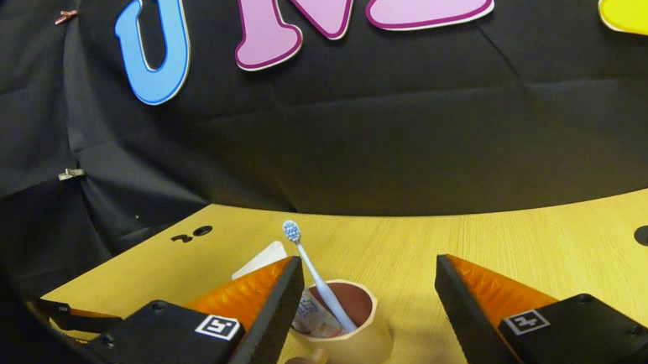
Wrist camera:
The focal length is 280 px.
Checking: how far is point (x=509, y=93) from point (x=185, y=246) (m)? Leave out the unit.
0.684
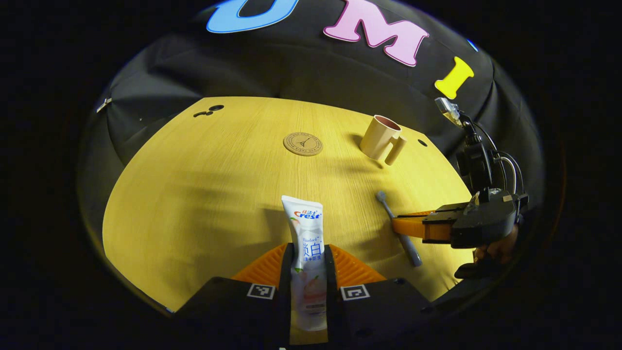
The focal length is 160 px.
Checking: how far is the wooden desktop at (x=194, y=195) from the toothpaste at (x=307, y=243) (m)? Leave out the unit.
0.202
